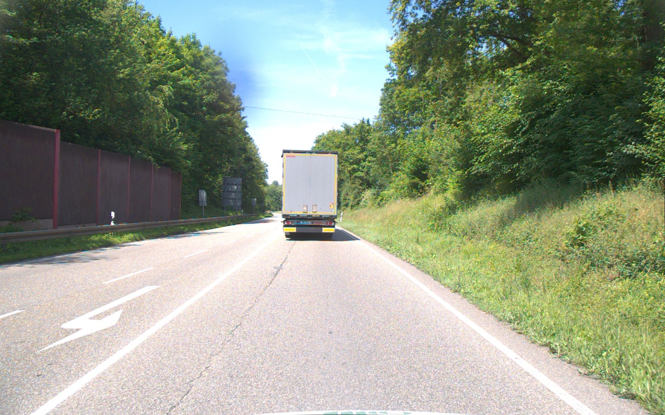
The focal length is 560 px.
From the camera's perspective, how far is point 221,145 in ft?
185

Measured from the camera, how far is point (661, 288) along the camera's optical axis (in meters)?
7.71

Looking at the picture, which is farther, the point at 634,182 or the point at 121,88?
the point at 121,88

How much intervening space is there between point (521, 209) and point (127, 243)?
16088 millimetres

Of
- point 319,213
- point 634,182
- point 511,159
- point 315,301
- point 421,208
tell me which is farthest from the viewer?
point 421,208

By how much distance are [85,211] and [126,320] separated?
67.2 ft

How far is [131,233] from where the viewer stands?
2592cm

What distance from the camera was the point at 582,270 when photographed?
10.4 meters

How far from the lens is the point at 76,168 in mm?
24840

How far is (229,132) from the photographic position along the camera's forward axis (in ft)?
181

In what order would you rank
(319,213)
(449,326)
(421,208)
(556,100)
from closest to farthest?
(449,326) → (556,100) → (319,213) → (421,208)

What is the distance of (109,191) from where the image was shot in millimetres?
28442

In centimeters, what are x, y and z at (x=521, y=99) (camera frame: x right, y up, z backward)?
(651, 355, -1985)

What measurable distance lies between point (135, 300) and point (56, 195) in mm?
16590

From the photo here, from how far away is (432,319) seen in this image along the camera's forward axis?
7602mm

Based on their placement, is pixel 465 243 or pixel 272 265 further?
pixel 465 243

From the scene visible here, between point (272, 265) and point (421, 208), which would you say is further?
point (421, 208)

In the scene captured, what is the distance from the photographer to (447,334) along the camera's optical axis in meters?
6.76

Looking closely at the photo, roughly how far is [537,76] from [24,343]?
685 inches

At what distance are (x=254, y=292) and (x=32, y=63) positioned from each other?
19.3 m

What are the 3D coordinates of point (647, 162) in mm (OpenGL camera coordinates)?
(7386, 959, -13347)

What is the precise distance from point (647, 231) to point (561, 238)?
275 centimetres

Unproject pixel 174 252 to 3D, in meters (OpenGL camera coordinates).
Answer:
(-5.55, -1.55, -18.96)
